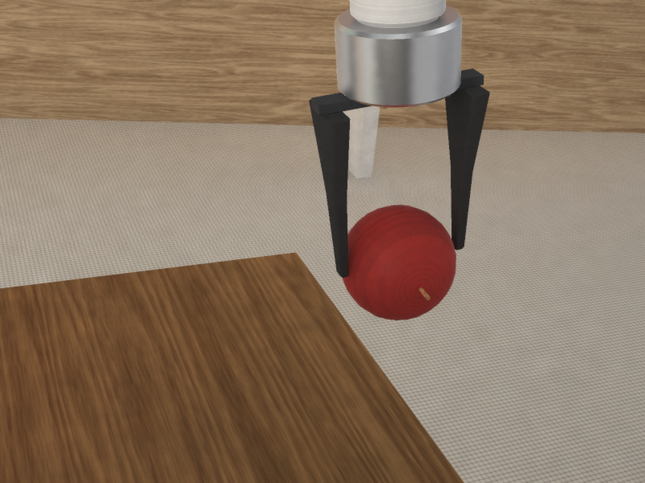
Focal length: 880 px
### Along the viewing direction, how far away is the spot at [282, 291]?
1069mm.

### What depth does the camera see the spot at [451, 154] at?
502mm.

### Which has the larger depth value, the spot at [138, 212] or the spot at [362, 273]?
The spot at [138, 212].

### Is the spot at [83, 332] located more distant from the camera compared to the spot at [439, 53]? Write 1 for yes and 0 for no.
1

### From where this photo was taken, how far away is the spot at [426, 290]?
502mm.

